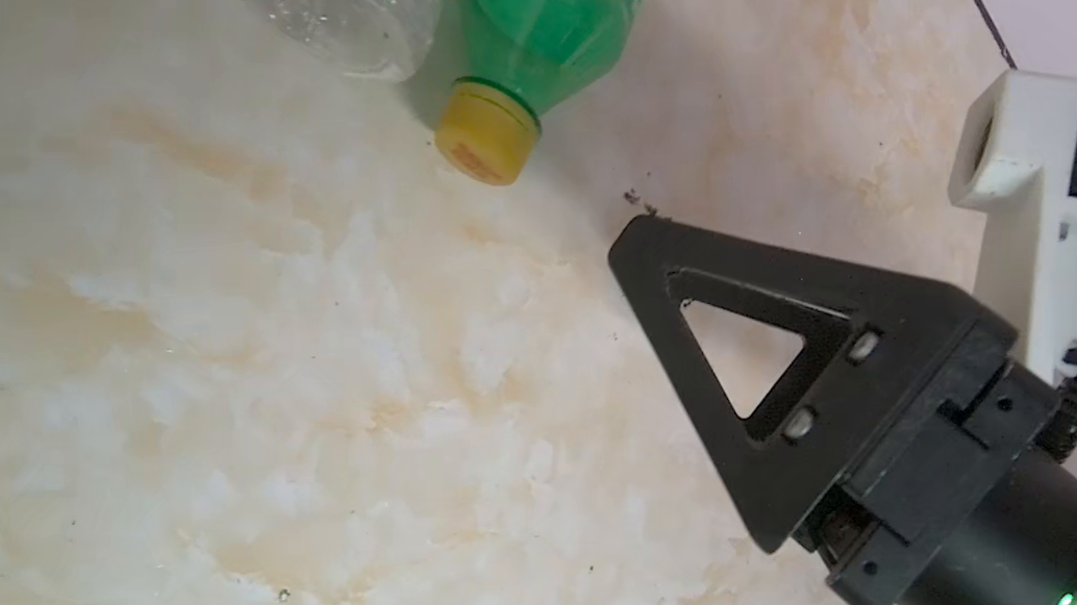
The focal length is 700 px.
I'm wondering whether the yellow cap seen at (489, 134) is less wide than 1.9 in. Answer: yes
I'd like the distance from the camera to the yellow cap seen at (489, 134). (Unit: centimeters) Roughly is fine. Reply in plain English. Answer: From the viewpoint of this photo, the yellow cap seen at (489, 134) is 22 cm away.
